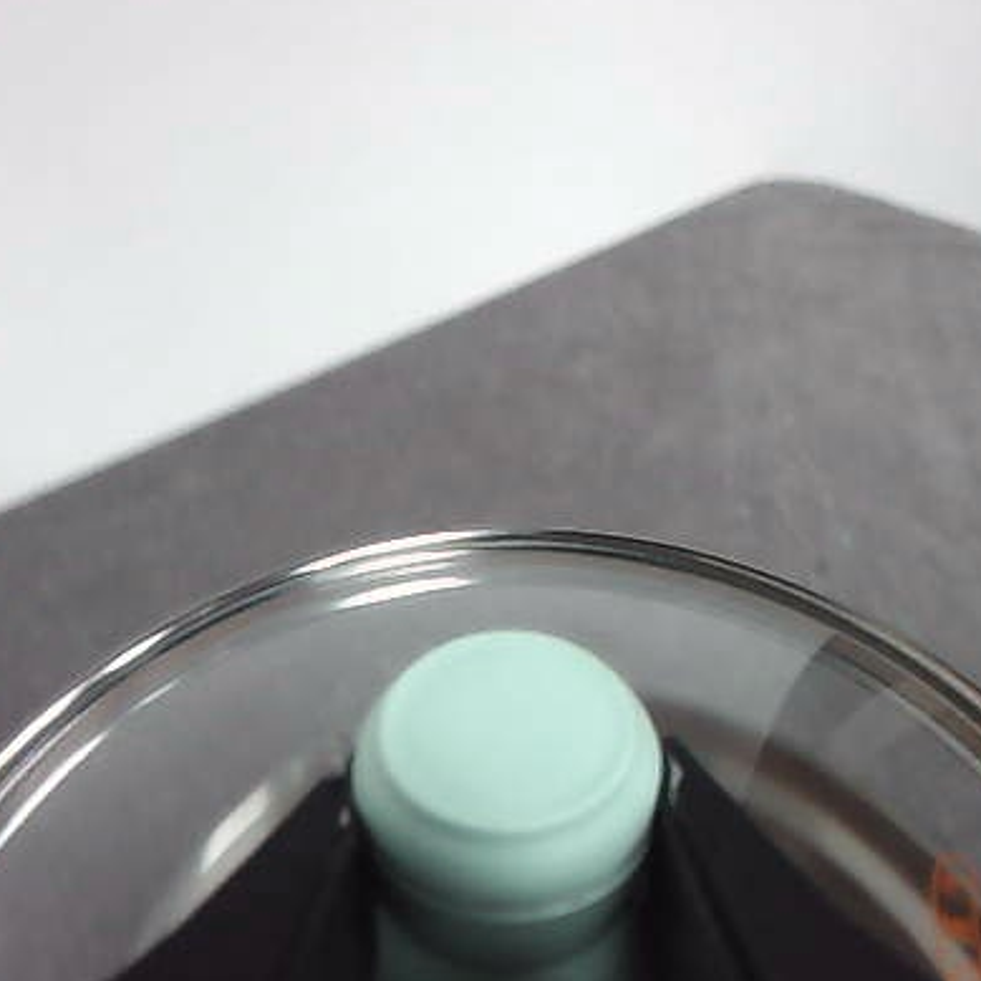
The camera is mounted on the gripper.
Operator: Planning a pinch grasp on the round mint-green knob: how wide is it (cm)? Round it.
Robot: 3 cm
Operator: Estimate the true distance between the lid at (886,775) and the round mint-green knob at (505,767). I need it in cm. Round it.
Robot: 8 cm
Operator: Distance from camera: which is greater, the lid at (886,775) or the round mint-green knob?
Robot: the lid
